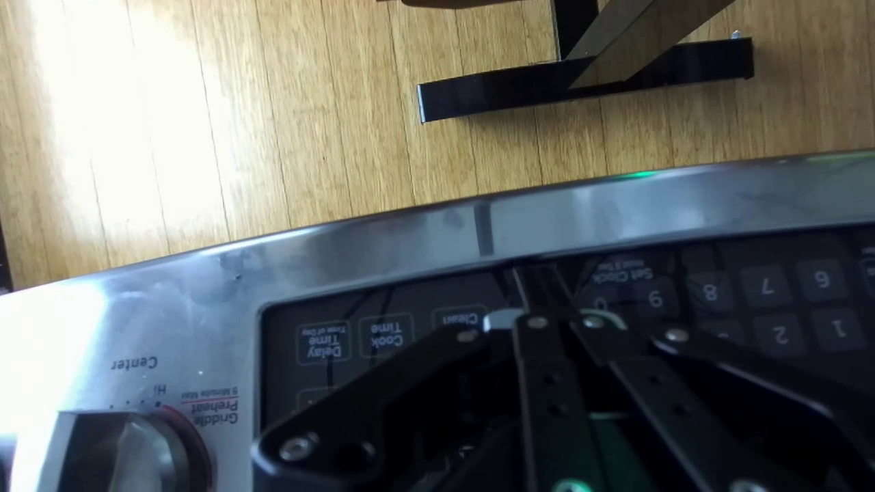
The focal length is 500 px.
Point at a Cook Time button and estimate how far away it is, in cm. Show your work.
Pixel: (384, 330)
Opposite edges: (359, 337), (413, 332)
Size in the image = √((413 - 359)² + (337 - 332)²) = 54 px
Actual size ≈ 1.9 cm
Depth = focal length × actual size / size in the image = 500 × 1.9 / 54 = 17.6 cm
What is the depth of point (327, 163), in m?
1.077
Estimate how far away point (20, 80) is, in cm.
110.4
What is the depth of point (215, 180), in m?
1.093
